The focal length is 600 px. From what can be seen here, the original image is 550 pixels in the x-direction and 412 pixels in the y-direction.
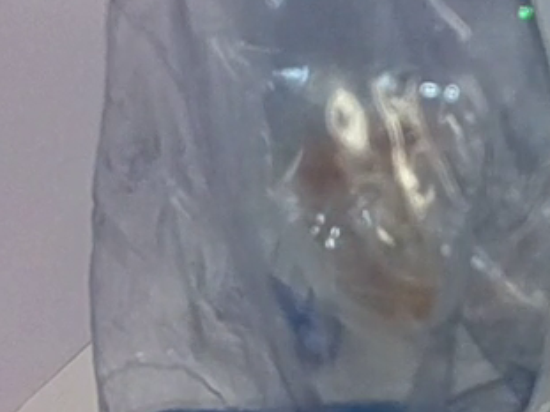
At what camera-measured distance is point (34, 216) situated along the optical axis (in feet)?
2.115

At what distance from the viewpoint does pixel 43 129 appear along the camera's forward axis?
2.039ft

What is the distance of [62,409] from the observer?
62.7 cm

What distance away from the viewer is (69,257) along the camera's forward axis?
26.46 inches

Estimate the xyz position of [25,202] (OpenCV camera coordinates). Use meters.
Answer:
(-0.279, -0.002, 0.637)

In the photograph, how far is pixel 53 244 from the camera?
2.170 feet

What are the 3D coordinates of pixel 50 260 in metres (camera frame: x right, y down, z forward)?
(-0.261, 0.063, 0.665)

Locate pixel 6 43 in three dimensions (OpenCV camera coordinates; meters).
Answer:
(-0.288, -0.165, 0.581)

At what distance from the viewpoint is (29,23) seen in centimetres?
58.3

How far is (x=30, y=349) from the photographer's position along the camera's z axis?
68.4cm

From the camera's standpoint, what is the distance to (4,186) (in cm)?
62.3

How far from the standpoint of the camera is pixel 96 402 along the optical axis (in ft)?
1.966
